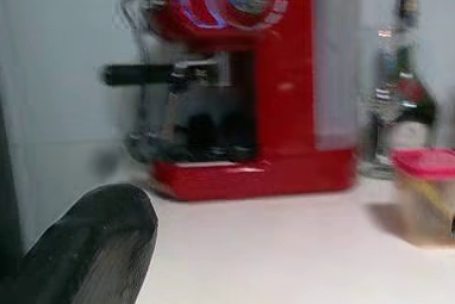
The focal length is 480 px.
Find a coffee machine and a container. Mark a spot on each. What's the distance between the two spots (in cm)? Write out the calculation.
Coffee machine: at (262, 22), depth ≈ 52.9 cm
Container: at (435, 179), depth ≈ 38.7 cm
Offset in the image plane ≈ 21.9 cm
Depth offset = 52.9 - 38.7 = 14.2 cm
Distance = √(offset in the image plane² + depth offset²) = √(21.9² + 14.2²) = 26.1 cm
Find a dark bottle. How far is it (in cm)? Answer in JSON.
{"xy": [411, 131], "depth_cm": 67.2}
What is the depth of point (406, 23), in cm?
67.9
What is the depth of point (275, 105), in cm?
55.0
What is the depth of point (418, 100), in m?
0.674
